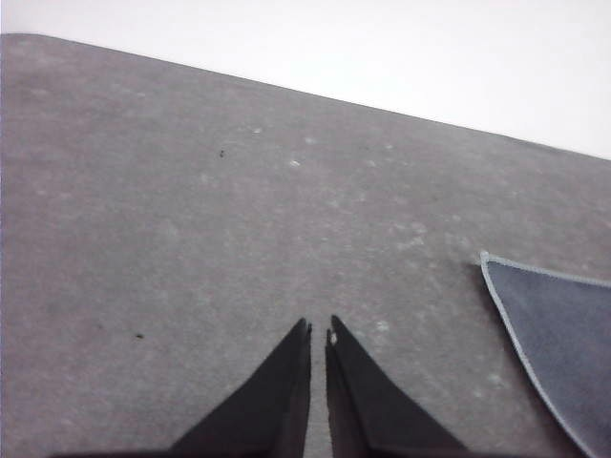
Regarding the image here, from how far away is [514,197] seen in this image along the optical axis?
54.6cm

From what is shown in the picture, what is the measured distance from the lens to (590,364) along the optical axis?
31.4 centimetres

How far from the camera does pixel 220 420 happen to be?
77 millimetres

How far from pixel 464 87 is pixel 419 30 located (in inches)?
4.74

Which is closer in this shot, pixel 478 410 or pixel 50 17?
pixel 478 410

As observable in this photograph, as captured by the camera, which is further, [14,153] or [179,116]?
[179,116]

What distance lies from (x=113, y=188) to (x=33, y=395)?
196 mm

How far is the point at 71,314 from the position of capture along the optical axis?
24.9 cm

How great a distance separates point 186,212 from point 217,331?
131mm

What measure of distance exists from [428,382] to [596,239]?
1.138 feet

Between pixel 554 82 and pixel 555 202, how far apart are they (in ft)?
0.862

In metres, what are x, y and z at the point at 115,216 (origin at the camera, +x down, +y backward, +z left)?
(-0.009, -0.331, 0.153)

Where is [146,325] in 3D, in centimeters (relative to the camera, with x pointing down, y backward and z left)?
(5.7, -25.3, 10.0)

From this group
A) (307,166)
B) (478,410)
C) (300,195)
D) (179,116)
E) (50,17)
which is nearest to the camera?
(478,410)

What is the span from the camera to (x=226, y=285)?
29.7 cm

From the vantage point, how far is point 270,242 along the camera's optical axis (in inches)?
13.76

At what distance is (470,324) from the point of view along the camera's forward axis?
0.321 m

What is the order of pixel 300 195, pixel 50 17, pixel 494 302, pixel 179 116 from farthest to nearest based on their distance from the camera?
1. pixel 50 17
2. pixel 179 116
3. pixel 300 195
4. pixel 494 302

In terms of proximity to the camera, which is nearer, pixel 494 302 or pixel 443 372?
pixel 443 372

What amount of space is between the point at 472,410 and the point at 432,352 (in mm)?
43

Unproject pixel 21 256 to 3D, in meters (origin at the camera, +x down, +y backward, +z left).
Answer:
(0.018, -0.276, 0.188)

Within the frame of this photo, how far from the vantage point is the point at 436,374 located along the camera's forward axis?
0.273 m

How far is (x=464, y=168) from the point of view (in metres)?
0.589
